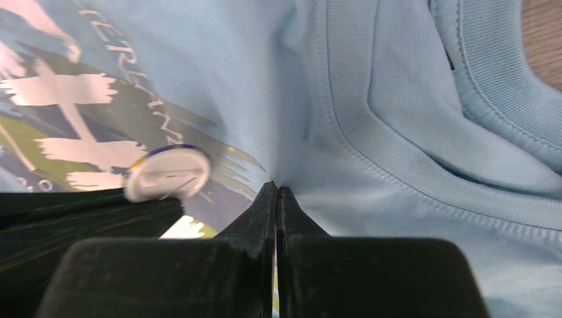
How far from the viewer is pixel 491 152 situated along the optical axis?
119mm

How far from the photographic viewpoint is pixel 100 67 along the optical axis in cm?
17.0

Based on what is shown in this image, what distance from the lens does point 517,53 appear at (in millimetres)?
102

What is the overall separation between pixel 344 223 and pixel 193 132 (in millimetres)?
103

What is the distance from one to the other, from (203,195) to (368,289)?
169 millimetres

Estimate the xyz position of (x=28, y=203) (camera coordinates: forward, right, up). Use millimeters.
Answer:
(119, -107, -18)

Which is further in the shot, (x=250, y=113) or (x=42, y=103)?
(x=42, y=103)

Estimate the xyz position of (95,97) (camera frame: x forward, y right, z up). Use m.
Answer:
(0.183, -0.120, 0.040)

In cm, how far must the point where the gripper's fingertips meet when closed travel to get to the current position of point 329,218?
3.6

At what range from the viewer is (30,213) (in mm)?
116

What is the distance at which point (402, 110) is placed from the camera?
0.413 ft

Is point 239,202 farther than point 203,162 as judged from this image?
Yes

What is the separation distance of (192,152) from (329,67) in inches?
2.96

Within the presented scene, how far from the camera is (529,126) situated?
4.41 inches

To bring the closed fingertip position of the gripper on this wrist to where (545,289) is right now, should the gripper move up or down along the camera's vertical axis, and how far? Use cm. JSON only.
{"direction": "down", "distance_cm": 4.3}

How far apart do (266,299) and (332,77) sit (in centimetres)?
9.8

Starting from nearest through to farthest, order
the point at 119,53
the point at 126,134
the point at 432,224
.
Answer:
the point at 432,224, the point at 119,53, the point at 126,134

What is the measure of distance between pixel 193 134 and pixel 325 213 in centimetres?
9.1

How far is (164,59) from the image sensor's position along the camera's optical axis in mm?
155

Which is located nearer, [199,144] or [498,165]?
[498,165]

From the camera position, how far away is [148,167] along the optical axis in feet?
0.420

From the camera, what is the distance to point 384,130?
0.434ft

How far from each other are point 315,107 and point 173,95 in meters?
0.083

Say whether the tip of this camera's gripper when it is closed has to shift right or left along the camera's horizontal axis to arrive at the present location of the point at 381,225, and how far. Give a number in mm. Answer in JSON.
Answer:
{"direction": "right", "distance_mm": 56}

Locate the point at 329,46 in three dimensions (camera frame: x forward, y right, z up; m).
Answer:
(0.123, 0.020, 0.049)

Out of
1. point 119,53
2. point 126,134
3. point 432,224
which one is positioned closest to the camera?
point 432,224

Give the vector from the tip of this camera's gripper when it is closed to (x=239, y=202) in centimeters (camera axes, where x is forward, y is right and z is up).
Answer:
(3.0, -2.4, -1.0)
